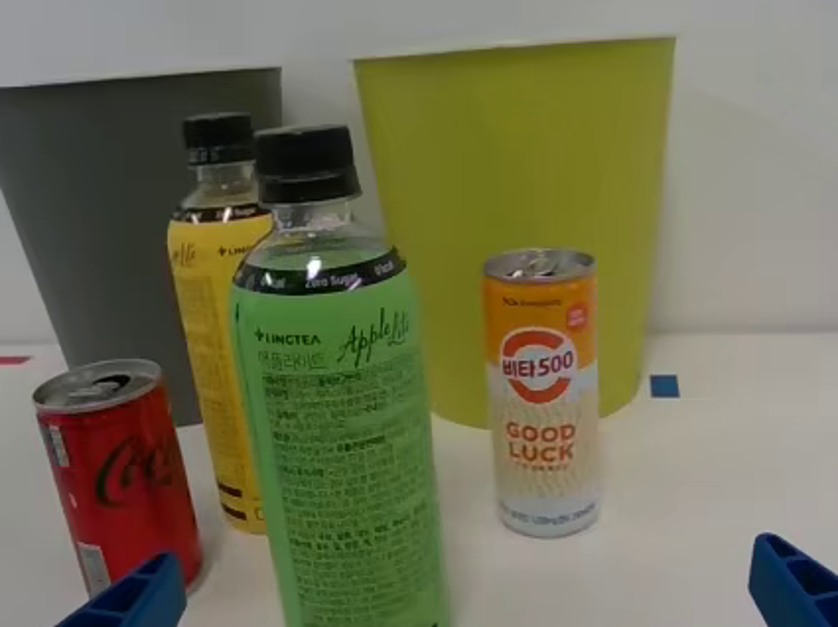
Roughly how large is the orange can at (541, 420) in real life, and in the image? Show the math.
Physical size ≈ 14.0 cm
Opposite edges: (538, 249), (544, 537)
Size in the image = √((544 - 538)² + (537 - 249)²) = 288 px
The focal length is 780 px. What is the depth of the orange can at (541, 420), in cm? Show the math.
Distance from the camera = focal length · physical size / size in the image = 780 · 14.0 / 288 = 37.9 cm
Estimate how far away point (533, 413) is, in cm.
35.3
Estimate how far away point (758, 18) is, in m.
0.535
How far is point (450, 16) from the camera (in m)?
0.557
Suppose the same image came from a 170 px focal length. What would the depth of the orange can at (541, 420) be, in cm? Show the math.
Distance from the camera = focal length · physical size / size in the image = 170 · 14.0 / 288 = 8.3 cm
